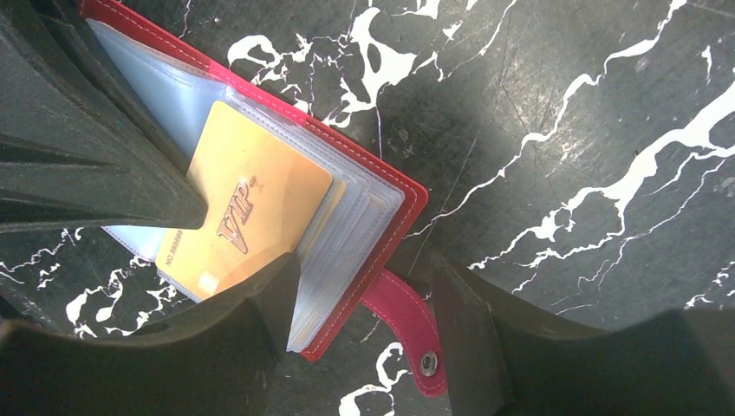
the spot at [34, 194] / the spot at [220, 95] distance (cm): 7
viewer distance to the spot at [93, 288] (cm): 21
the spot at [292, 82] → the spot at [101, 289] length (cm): 16
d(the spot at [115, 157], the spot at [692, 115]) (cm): 20
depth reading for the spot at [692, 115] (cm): 13
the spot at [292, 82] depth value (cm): 15
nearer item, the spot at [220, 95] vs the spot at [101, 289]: spot at [220, 95]
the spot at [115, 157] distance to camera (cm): 13
